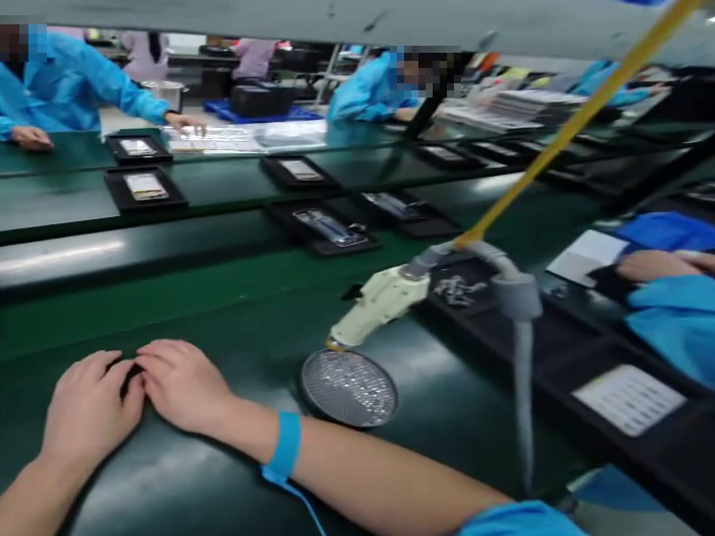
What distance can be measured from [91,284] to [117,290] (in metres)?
0.046

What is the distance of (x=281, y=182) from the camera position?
0.878 m

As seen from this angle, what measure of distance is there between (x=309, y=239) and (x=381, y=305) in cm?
38.6

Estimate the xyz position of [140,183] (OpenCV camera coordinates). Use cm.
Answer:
(-48.9, -27.6, 65.0)

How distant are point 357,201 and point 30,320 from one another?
787 mm

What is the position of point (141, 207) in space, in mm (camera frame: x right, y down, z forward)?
(-437, -175, 588)

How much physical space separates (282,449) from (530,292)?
0.267 meters

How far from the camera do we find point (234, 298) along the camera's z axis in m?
0.492

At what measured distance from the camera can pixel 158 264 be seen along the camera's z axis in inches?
18.76

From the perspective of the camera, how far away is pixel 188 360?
0.325 m

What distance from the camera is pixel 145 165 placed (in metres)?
0.718

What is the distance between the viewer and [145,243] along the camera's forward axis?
1.667ft

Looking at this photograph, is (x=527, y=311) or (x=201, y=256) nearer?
(x=527, y=311)

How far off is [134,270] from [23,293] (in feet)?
0.553

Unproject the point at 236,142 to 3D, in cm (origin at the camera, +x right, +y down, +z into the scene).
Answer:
(-37.6, -57.1, 103.4)

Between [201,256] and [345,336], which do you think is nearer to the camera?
[345,336]

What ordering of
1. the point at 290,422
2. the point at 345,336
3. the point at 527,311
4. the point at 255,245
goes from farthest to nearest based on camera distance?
the point at 255,245, the point at 345,336, the point at 290,422, the point at 527,311

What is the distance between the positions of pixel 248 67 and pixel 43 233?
4.435 meters

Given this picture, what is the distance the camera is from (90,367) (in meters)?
0.277

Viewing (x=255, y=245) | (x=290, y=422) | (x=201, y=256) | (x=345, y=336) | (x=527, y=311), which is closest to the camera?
(x=527, y=311)

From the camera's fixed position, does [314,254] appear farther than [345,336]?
Yes

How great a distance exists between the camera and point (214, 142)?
3.164 feet

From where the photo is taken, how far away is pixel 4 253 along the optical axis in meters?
0.374
